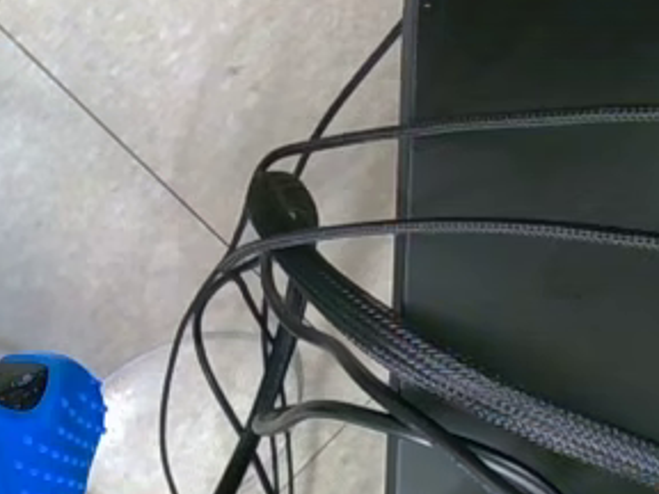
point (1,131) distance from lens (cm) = 72.5
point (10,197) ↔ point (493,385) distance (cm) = 55.5
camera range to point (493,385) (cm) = 26.5
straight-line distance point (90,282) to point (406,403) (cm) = 50.4
